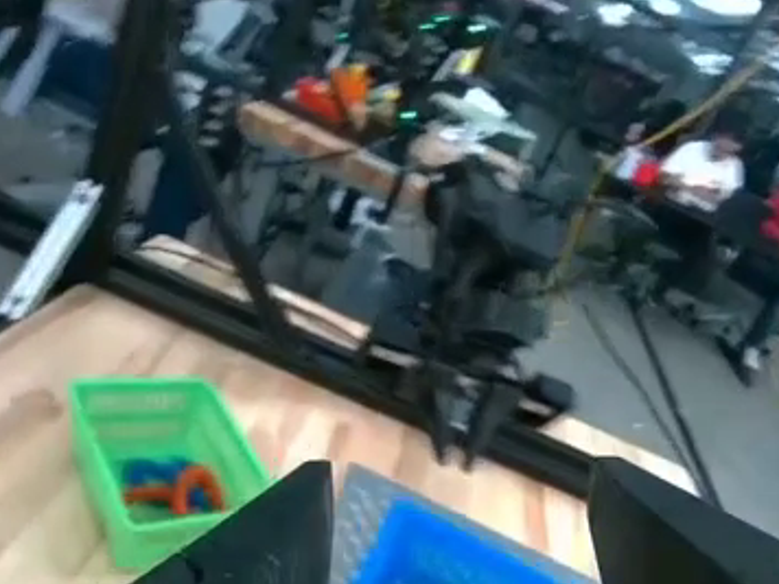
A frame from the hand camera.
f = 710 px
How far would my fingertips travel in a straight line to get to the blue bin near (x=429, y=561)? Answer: 22.5 cm.
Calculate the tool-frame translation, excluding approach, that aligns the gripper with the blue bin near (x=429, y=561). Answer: Left by 0.2 cm / down by 13.5 cm.
